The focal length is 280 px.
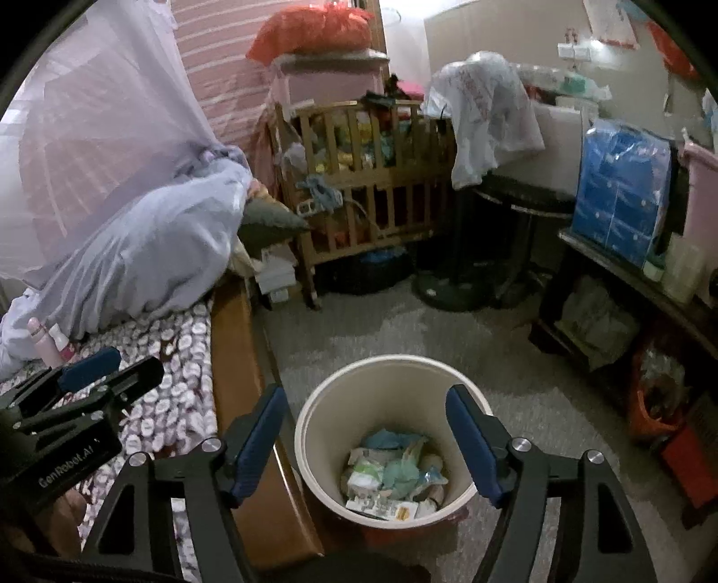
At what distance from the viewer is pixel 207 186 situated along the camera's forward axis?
0.427 metres

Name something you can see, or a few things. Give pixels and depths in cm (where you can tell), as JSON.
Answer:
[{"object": "blue pack", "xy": [624, 193]}, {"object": "cream trash bin", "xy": [314, 417], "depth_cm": 37.7}, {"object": "wooden crib", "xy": [368, 180], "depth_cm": 97.7}, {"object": "dark shelf", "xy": [628, 278]}]

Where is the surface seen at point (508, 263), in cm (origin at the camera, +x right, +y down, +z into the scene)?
(68.6, -25.5, 115.3)

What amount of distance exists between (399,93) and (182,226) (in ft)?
4.131

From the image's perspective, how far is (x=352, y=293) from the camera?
4.121ft

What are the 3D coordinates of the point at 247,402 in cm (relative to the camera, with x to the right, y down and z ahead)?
(-13.1, 9.6, 29.0)

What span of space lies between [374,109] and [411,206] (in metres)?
0.453

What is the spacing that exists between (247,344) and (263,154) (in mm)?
1372

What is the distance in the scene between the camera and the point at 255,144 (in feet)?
4.056

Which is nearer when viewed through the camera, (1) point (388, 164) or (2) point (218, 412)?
(2) point (218, 412)

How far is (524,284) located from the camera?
112.2 cm

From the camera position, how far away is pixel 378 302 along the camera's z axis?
47.17 inches

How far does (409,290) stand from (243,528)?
1.170 m

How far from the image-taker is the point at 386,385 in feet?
1.502

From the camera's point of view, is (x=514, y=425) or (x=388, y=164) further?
(x=388, y=164)

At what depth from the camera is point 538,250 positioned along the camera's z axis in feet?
3.522

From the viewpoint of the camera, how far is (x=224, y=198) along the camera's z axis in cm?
42.6

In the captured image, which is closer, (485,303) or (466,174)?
(466,174)
